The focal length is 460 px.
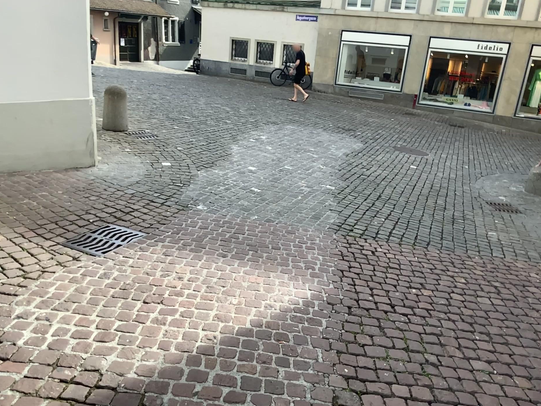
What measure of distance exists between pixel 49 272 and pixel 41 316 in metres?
0.51

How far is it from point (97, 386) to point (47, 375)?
231 millimetres

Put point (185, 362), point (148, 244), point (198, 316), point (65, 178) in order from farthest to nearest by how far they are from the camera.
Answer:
1. point (65, 178)
2. point (148, 244)
3. point (198, 316)
4. point (185, 362)

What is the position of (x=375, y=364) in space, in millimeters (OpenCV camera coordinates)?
(539, 832, 2391)

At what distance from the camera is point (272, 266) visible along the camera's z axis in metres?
3.37

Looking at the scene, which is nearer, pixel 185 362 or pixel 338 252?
pixel 185 362

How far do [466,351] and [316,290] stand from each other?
967 mm

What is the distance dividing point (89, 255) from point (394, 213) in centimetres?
311

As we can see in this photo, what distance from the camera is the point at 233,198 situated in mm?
4768

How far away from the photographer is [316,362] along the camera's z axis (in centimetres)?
234

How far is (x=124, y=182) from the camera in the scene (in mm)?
4720

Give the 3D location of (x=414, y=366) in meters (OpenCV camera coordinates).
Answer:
(0.75, 0.85, 2.42)

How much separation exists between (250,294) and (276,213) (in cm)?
167

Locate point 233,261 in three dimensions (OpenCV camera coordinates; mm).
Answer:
(-271, 426, 3350)

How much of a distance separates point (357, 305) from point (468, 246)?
193 centimetres

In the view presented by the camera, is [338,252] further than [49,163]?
No

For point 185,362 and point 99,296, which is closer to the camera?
point 185,362

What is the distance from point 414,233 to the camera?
4486 mm

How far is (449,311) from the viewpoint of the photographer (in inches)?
120

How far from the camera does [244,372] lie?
2170mm

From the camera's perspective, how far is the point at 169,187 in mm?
4809

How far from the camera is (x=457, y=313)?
304cm

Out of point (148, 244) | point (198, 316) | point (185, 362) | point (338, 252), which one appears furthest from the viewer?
point (338, 252)
